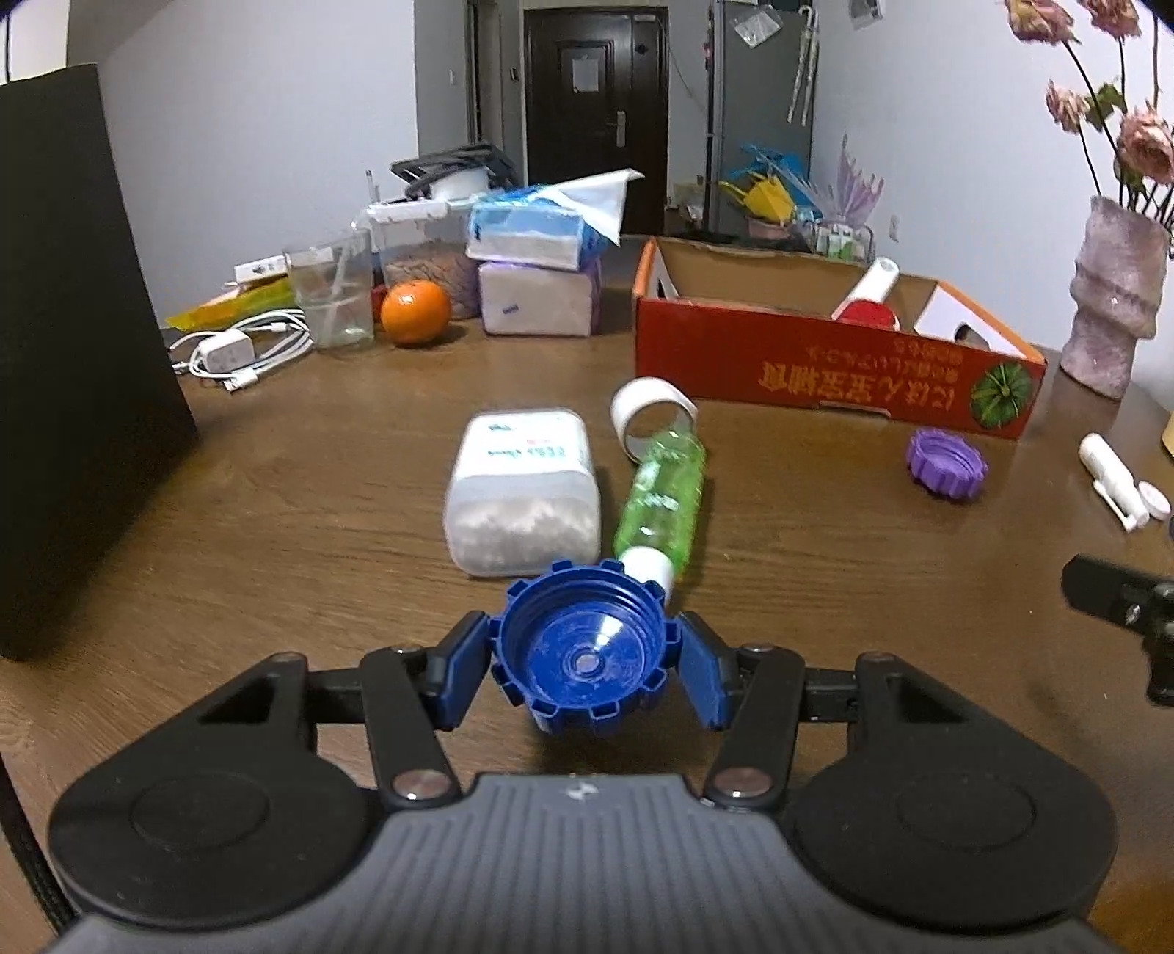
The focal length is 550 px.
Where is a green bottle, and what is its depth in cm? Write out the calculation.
Location: (654, 538)
Edge pixels: (627, 501), (695, 522)
Size in the image = √((695 - 627)² + (522 - 501)²) = 71 px
Physical size ≈ 3.2 cm
Distance = focal length · physical size / size in the image = 550 · 3.2 / 71 = 24.8 cm
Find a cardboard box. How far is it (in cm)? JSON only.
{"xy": [727, 323], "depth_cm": 34.6}
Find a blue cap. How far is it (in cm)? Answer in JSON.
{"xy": [585, 641], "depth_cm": 15.6}
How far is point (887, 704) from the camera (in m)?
0.075
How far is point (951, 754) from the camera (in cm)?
5.6
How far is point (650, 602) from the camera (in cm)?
15.3
